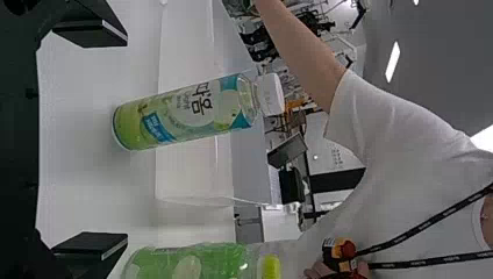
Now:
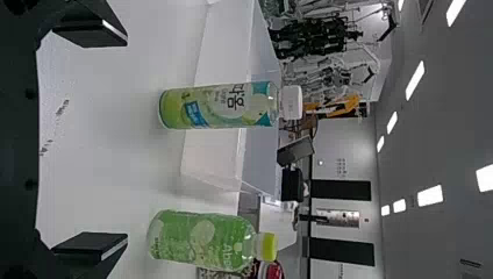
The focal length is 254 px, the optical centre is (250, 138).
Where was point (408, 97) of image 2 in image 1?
[389, 79]
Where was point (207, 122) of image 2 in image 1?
[173, 136]
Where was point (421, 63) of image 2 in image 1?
[395, 44]
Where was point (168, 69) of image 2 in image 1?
[119, 80]
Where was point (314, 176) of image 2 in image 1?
[311, 171]
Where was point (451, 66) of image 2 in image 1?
[425, 42]
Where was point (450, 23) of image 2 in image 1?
[416, 2]
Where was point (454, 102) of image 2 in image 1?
[434, 77]
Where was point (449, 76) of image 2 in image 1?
[424, 52]
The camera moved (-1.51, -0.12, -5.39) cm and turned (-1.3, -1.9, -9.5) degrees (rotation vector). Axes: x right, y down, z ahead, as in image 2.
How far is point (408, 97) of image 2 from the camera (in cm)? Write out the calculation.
Match in image 1: (389, 79)
Lens distortion: small
With the camera's turn undone = (389, 79) rotated by (1.3, 1.9, 9.5) degrees = (409, 97)
Shift in x = 409 − 408 = 1 px, too small to triangulate
Estimated depth ≈ 534.5 cm
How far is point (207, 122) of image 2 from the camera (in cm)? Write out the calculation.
Match in image 1: (173, 136)
Lens distortion: small
With the camera's turn undone = (173, 136) rotated by (1.3, 1.9, 9.5) degrees = (184, 118)
Shift in x = 184 − 207 = -23 px
Pixels from centre = 184 − 250 = -66 px
Depth = (focal length × move right − pixels from centre × move ahead) ÷ shift = (254 × (-1.51) − (-66) × (-5.39)) ÷ (-23) = (-383.54 − 355.74) ÷ (-23) = -739.28 ÷ (-23) = 32.1 cm
